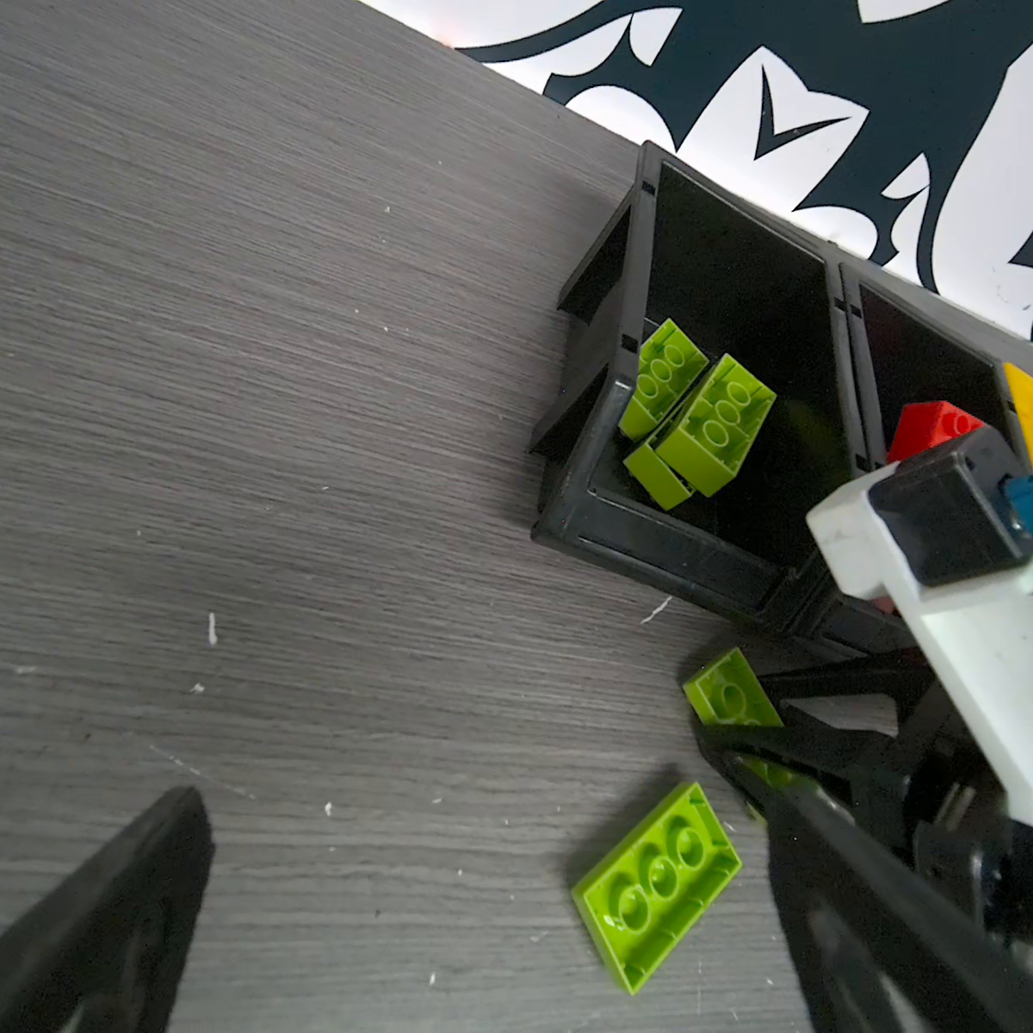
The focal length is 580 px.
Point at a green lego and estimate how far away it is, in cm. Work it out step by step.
Location: (658, 880)
Endpoints: (619, 844), (695, 922)
Size in pixels = sqrt((695 - 619)**2 + (922 - 844)**2) = 109 px
Real size ~ 3.8 cm
Depth = focal length * real size / size in pixels = 580 * 3.8 / 109 = 20.2 cm
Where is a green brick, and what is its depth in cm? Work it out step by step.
Location: (704, 446)
Endpoints: (687, 404), (749, 448)
Size in pixels = sqrt((749 - 687)**2 + (448 - 404)**2) = 76 px
Real size ~ 3.3 cm
Depth = focal length * real size / size in pixels = 580 * 3.3 / 76 = 25.2 cm
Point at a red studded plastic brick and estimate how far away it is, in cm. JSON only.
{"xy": [934, 421], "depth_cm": 25.5}
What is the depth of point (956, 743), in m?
0.17
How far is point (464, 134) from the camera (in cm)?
35.6
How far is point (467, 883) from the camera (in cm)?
19.6
